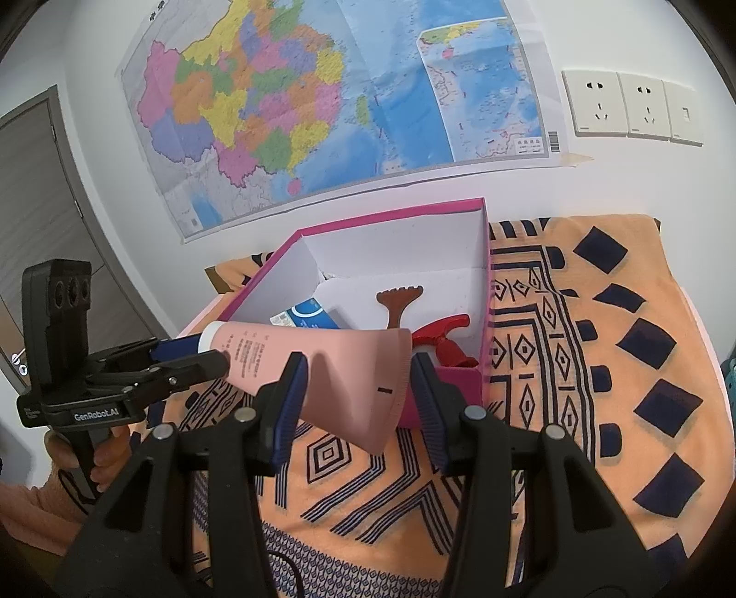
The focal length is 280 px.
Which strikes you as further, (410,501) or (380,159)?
(380,159)

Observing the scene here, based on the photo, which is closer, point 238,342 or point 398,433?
point 238,342

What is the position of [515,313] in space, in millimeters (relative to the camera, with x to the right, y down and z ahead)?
(187, 29, 296)

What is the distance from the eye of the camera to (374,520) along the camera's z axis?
17.0cm

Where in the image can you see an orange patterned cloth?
[598,368]

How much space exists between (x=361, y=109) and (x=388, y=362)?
35.8 cm

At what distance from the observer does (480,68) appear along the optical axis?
0.789 feet

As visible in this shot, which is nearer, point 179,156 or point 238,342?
point 238,342

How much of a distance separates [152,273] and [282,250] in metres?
1.053

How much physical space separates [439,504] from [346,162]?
0.437 metres

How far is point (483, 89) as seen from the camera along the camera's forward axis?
25.8 cm

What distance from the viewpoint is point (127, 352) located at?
0.169 metres

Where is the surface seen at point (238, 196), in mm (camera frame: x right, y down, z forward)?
(-248, -196, 539)

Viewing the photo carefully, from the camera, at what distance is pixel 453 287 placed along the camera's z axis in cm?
35.8

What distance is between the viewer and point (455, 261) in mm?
376

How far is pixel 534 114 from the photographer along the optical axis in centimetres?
24.7

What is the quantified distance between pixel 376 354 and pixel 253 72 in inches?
19.24

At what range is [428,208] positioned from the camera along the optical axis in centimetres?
33.9
